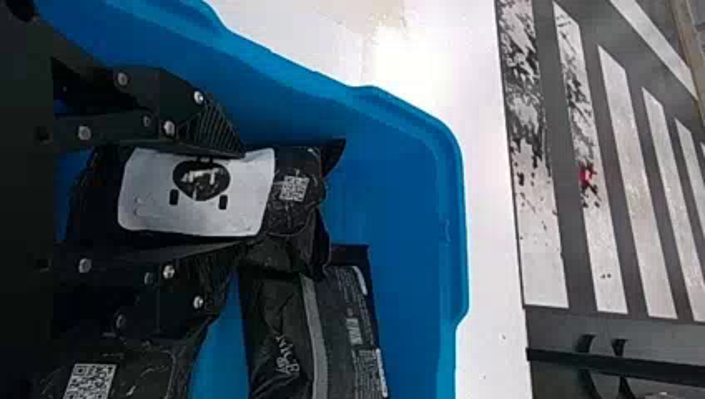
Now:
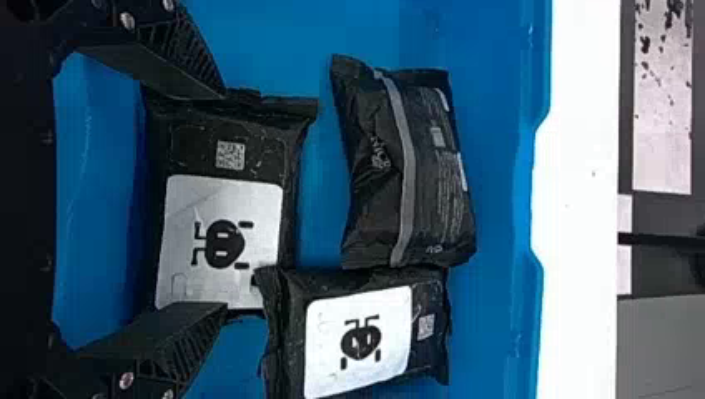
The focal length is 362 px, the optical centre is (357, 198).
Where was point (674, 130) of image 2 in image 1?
[549, 250]
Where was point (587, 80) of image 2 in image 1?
[491, 244]
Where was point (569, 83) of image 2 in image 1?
[477, 248]
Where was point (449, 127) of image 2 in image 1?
[368, 314]
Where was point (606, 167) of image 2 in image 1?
[513, 329]
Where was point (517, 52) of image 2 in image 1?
[435, 243]
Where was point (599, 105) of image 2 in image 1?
[503, 267]
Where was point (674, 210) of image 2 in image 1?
[558, 323]
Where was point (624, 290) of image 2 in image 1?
out of view
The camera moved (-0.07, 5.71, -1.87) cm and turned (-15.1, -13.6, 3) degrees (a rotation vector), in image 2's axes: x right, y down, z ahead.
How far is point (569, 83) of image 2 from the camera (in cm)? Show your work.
Same point in image 1: (477, 248)
Lens distortion: small
With the camera's turn undone = (477, 248) rotated by (15.1, 13.6, -3) degrees = (583, 142)
Shift in y = 142 - 83 = 59 px
Pixels from centre = 142 - 198 = -56 px
Depth = (focal length * move down - pixels from centre * move ahead) / shift = (362 * 5.71 - (-56) * (-1.87)) / 59 = (2067.02 - 104.72) / 59 = 1962.3 / 59 = 33.3 cm
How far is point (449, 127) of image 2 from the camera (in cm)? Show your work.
Same point in image 1: (368, 314)
Lens distortion: small
With the camera's turn undone = (368, 314) rotated by (15.1, 13.6, -3) degrees = (458, 214)
Shift in y = 214 - 127 = 87 px
Pixels from centre = 214 - 198 = 16 px
Depth = (focal length * move down - pixels from centre * move ahead) / shift = (362 * 5.71 - 16 * (-1.87)) / 87 = (2067.02 - (-29.92)) / 87 = 2096.94 / 87 = 24.1 cm
